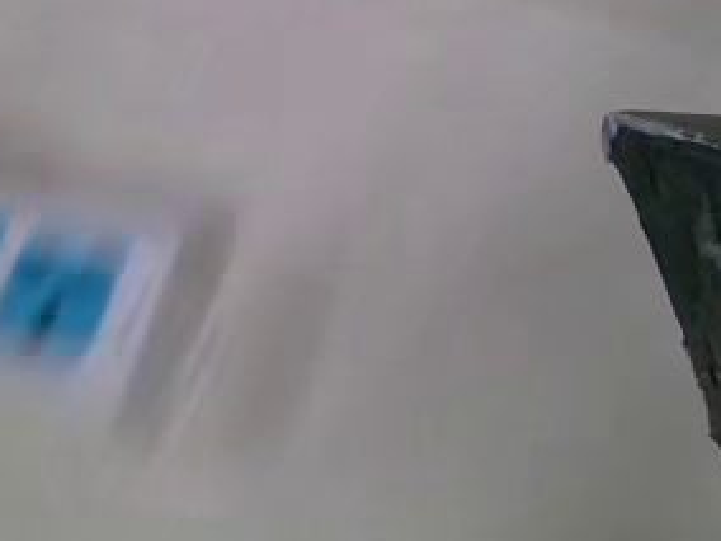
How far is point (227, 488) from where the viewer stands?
0.794 feet

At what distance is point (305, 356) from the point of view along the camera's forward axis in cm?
25.5

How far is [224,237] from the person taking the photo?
27.2cm

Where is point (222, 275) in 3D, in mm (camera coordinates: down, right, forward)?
(1, -37, 266)

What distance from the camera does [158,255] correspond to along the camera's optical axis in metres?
0.271

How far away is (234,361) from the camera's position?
0.838 ft

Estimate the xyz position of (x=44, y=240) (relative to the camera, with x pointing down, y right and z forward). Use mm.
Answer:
(-8, -90, 277)

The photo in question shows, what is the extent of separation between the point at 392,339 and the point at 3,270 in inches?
4.35

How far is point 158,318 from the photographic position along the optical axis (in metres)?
0.262

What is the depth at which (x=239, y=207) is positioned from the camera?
0.905ft

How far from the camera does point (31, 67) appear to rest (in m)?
0.319

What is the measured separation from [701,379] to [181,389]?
0.177 metres

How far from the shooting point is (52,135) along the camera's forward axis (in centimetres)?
30.0

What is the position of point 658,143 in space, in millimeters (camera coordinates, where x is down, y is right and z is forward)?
(-12, 27, 97)
